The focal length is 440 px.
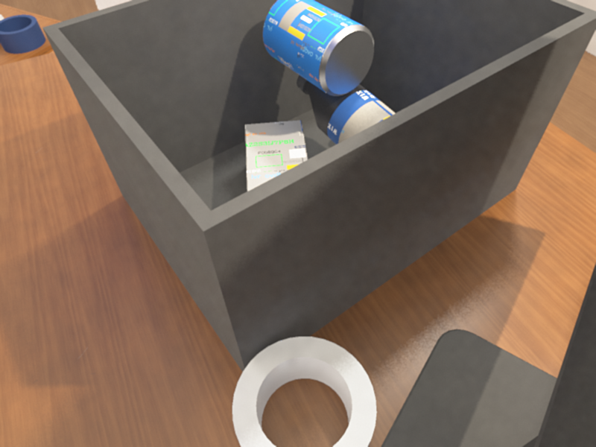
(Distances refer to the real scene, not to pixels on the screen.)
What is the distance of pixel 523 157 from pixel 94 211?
0.513 m

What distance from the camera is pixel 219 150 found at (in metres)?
0.609

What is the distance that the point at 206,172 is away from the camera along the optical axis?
58.9 cm

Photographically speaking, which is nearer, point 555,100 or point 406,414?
point 406,414

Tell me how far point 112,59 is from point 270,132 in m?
0.186

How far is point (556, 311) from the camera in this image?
449 mm

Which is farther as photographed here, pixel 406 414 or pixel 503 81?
pixel 406 414

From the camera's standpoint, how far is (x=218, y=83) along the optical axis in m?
0.540

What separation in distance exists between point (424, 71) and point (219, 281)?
1.412 ft

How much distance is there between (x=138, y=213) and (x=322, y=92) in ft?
0.832

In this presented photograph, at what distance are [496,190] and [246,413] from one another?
0.369 metres

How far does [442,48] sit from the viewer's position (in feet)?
1.753

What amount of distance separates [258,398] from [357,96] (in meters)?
0.323

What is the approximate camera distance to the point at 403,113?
1.005ft

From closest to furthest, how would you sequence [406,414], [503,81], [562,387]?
[562,387], [503,81], [406,414]

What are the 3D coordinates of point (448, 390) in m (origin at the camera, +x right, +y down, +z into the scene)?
(0.133, 0.147, 0.392)

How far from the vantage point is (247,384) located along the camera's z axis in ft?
1.186

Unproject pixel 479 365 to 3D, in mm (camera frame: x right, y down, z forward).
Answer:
(166, 130, 405)

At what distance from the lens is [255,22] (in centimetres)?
52.0

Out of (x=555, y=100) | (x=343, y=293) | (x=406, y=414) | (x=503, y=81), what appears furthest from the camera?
(x=555, y=100)

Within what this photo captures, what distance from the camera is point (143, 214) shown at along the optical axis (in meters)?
0.466

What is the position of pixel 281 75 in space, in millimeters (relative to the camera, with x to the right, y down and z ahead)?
(-22, -198, 594)
